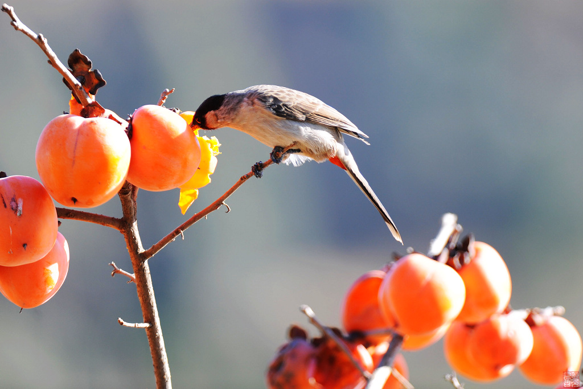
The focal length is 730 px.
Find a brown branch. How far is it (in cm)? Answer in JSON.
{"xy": [198, 216], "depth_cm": 52.2}
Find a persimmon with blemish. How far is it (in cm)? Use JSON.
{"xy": [82, 160], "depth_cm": 48.9}
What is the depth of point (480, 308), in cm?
49.2
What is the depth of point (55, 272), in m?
0.520
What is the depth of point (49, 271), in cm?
51.6
